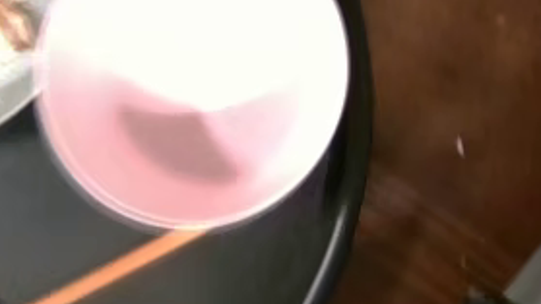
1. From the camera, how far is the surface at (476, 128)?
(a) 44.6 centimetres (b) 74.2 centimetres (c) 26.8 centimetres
(c)
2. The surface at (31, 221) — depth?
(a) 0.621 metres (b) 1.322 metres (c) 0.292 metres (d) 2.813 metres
(c)
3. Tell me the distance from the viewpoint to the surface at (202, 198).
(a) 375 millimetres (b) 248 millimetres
(b)
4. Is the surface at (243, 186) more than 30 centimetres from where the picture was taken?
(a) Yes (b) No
(b)
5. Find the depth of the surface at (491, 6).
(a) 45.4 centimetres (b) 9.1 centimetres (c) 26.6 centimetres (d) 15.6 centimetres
(c)
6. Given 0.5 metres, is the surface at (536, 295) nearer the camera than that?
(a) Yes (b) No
(a)
